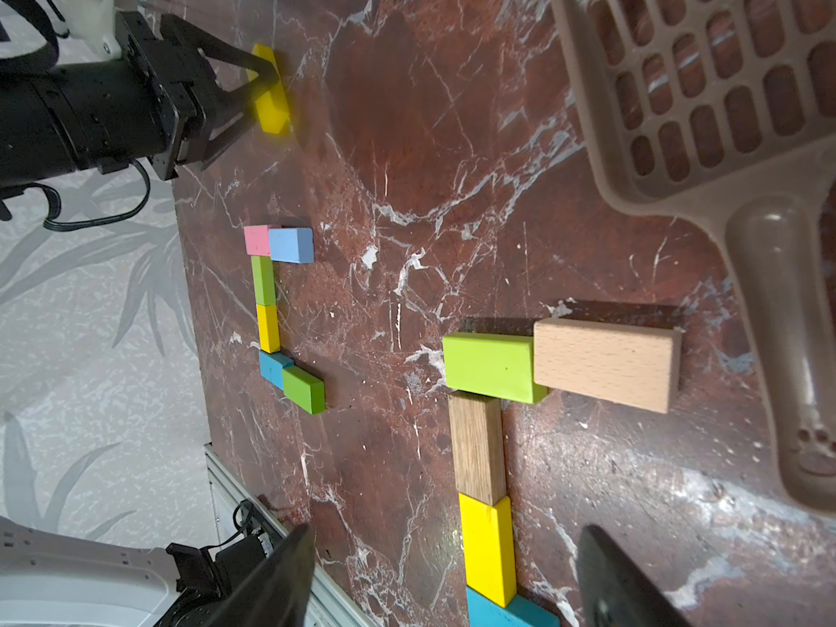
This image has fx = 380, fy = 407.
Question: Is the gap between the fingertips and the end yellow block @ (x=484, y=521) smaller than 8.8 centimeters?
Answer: no

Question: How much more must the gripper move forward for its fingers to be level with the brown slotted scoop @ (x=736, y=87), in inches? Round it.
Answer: 4

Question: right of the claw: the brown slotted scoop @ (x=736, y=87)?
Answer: yes

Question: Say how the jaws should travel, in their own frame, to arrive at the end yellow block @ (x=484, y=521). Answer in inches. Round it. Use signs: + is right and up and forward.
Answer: [1, -4, 4]

